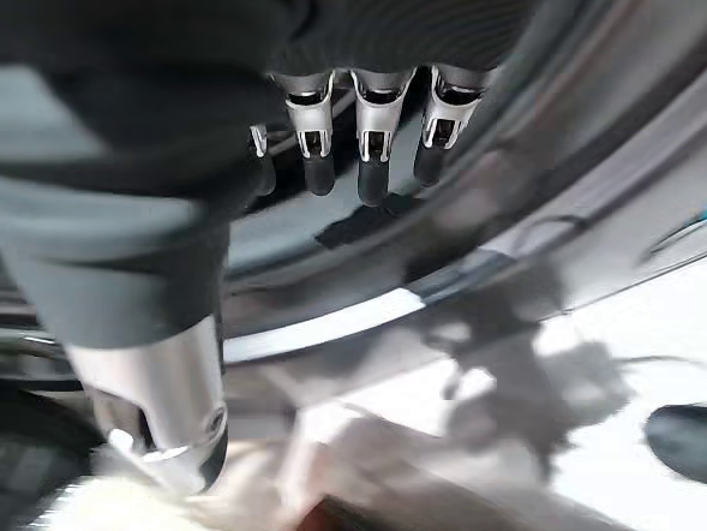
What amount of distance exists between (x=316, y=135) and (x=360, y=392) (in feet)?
1.681

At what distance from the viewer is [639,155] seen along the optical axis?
226mm

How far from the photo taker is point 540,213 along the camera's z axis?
0.254m

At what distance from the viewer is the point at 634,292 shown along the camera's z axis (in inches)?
18.94

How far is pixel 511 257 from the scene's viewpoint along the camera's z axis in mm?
294

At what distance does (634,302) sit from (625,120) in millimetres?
357

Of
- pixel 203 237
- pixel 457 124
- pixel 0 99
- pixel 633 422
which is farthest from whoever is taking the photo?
pixel 633 422

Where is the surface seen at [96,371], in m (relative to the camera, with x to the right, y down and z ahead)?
(-0.048, 0.020, 0.067)

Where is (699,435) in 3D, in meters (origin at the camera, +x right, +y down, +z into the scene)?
(0.340, 0.168, 0.388)

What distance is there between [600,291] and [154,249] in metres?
0.456

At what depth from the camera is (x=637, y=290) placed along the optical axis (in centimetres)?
48.0

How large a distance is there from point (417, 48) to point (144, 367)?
3.08 inches

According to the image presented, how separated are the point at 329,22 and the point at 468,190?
0.577ft

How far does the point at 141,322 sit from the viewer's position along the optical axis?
6.3 cm

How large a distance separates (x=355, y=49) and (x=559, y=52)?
0.143 meters

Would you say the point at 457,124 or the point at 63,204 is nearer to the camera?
the point at 63,204

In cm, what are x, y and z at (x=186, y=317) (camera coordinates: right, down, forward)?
(-3.1, 1.0, 6.7)

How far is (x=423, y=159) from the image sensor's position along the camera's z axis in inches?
6.46

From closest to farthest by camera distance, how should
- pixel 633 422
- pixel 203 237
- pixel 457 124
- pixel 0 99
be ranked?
pixel 0 99
pixel 203 237
pixel 457 124
pixel 633 422

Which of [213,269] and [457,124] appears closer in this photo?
[213,269]

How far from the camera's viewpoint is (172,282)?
61mm

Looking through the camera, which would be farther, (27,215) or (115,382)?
(115,382)

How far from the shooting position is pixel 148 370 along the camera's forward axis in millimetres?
69
